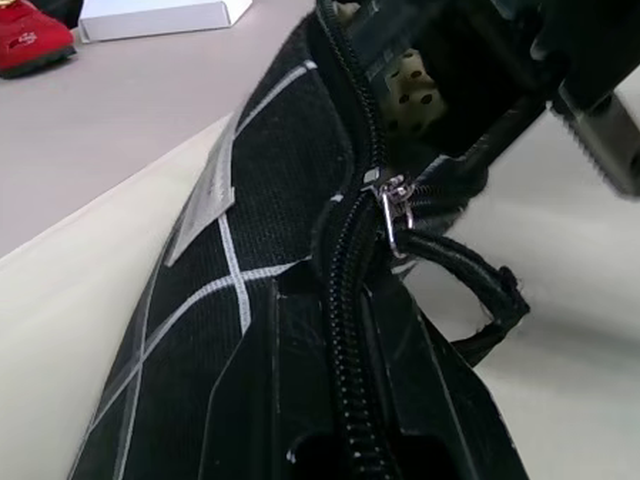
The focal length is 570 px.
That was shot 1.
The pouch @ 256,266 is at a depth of 11.2 centimetres.
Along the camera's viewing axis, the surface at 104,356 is 20.0 centimetres out.
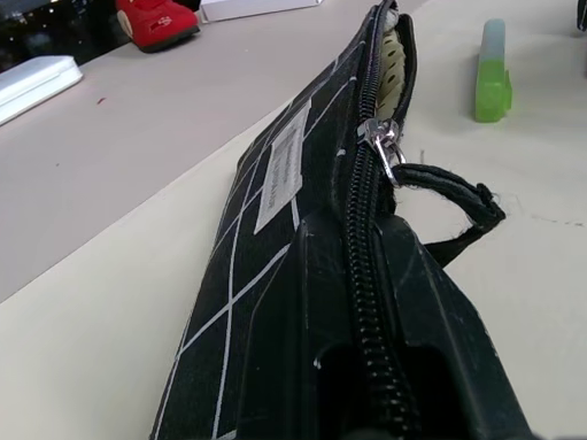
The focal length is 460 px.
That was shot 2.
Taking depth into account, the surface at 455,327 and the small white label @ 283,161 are 10.8 centimetres apart.
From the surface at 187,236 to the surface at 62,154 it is 21.4 centimetres.
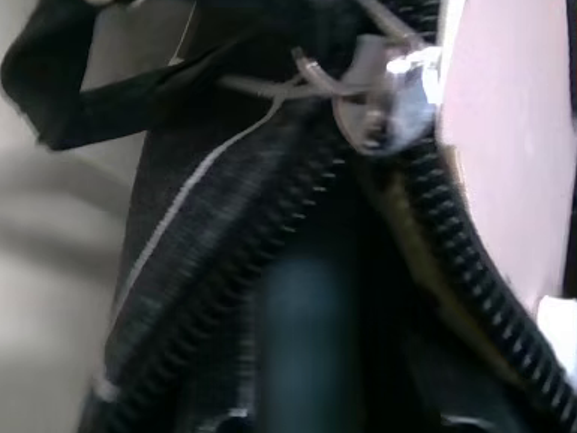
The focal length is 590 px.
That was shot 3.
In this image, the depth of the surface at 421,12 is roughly 6.2 centimetres.
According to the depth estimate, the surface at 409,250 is 6.4 centimetres from the camera.
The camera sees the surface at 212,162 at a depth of 7.2 centimetres.
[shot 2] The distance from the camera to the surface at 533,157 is 22.1 centimetres.
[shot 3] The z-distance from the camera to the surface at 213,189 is 6.8 centimetres.
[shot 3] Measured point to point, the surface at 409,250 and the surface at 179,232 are 2.6 centimetres apart.
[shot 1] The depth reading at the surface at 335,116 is 11.5 centimetres.
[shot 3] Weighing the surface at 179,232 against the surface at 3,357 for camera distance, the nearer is the surface at 179,232.
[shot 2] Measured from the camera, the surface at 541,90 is 26.6 centimetres away.
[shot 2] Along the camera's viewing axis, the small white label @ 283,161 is 16.1 centimetres out.
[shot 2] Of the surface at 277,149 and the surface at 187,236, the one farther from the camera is the surface at 187,236.
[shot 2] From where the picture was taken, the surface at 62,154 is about 40.0 centimetres away.
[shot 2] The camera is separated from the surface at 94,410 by 18.0 centimetres.
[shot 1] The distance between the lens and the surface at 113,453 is 11.4 centimetres.
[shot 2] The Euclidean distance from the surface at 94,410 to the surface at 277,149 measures 12.3 centimetres.
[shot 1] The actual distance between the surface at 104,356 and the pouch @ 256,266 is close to 11.6 centimetres.
